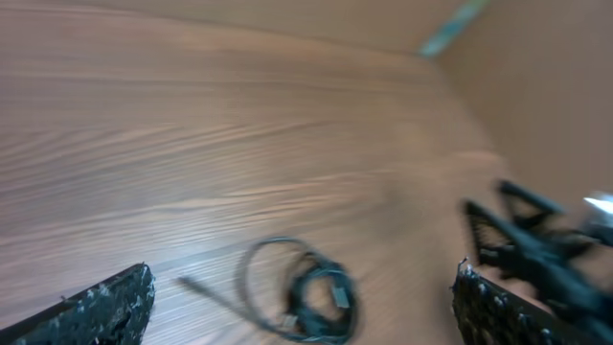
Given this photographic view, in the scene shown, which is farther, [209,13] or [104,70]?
[209,13]

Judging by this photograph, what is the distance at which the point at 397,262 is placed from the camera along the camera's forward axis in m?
0.514

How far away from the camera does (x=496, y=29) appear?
2.883ft

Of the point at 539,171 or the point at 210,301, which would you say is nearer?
the point at 210,301

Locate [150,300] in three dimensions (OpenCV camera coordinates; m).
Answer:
(-0.048, 0.039, 0.094)

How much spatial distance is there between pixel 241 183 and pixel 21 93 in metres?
0.288

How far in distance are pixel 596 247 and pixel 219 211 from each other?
42.6 centimetres

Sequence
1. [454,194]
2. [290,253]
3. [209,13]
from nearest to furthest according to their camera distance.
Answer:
[290,253]
[209,13]
[454,194]

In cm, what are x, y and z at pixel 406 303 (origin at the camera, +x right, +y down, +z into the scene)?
(15.4, 20.2, 48.1)

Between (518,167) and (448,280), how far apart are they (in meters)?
0.529

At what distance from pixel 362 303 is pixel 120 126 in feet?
1.356

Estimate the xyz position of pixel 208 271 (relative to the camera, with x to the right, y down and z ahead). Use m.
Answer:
(-0.119, 0.118, 0.371)

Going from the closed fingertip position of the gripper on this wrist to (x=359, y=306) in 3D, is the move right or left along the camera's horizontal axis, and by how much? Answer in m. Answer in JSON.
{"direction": "right", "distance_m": 0.075}

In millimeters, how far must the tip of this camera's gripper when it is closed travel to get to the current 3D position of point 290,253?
347

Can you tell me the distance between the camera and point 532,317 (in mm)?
65

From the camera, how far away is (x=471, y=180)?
0.759m

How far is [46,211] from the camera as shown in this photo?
0.326 m

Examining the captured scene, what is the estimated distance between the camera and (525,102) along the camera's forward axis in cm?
84.7

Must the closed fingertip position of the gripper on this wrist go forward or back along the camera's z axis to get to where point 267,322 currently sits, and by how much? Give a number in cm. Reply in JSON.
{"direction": "forward", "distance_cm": 27.8}

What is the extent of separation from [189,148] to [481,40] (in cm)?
90.6

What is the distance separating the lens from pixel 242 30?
0.646 meters

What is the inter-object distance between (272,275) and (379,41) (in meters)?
0.736

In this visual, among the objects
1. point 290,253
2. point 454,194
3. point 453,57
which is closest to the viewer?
point 290,253

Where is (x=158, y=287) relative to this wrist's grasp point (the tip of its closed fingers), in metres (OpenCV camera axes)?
(-0.162, 0.091, 0.243)

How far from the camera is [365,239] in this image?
50.9cm

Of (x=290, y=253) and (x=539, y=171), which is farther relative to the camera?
(x=539, y=171)

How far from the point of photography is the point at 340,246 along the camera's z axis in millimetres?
478
